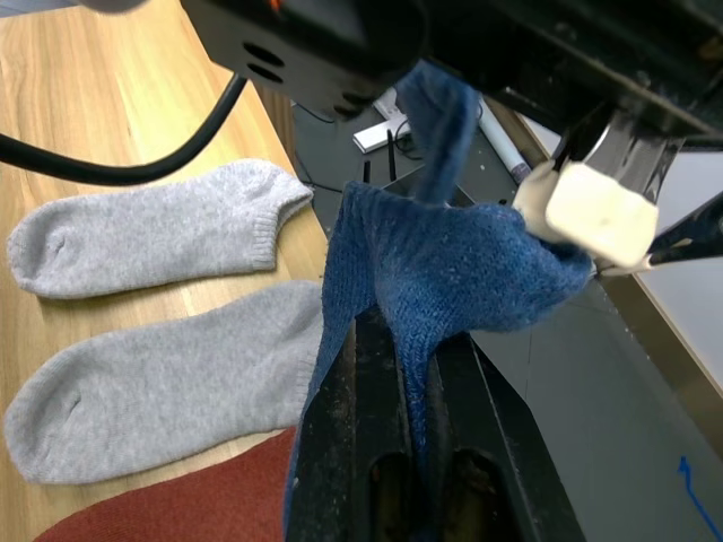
Question: Is it the case that the blue sock at <441, 281> lies farther from the camera than the point at <364, 138>?
Answer: No

Question: Estimate the camera's range to the point at <327, 328>.
Answer: 118 millimetres

Question: Work out how far the clip at <593, 209> is from the camera's viewpoint.
Answer: 67 millimetres

Question: Estimate the camera's range to the point at <16, 515>.
Answer: 220 millimetres

Question: Is the point at <84, 430> in front of the point at <441, 375>, as seen from the camera?
Answer: No

Question: Camera-to-point at <375, 316> range?
Answer: 86 millimetres

Question: Please report the distance between the lens and the point at <503, 463>.
Answer: 57 millimetres

